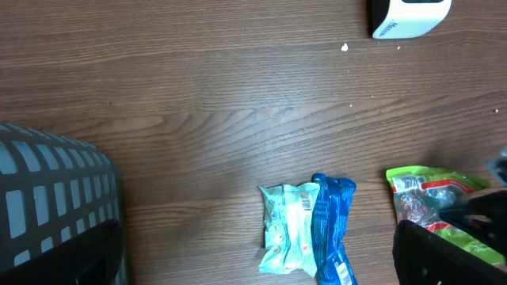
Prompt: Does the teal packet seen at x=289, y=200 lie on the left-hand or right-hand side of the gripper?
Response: Right, as far as I can tell.

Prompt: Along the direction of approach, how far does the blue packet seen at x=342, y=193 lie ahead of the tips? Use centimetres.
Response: 22.6 centimetres more.

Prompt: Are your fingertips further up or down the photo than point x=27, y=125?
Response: The fingertips are further down in the photo.

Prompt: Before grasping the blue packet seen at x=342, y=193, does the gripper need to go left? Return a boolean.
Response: False

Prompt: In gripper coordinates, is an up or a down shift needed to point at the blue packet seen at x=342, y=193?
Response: The gripper should go down.

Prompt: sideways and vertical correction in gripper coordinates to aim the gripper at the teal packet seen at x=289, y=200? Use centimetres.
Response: Move the gripper 4.8 centimetres to the right and 15.4 centimetres down.

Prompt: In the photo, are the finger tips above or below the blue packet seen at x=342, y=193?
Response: The finger tips appear below the blue packet seen at x=342, y=193 in the photo.

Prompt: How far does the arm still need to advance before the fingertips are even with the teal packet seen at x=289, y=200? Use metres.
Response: Estimated 0.212 metres.

